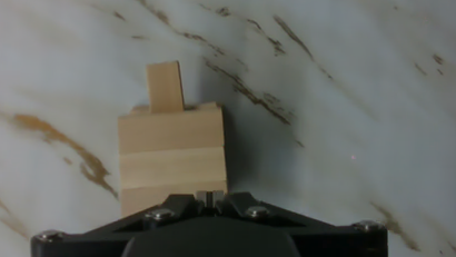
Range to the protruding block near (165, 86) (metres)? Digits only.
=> 0.37
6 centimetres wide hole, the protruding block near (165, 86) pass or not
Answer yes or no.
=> yes
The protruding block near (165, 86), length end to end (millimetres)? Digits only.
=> 37
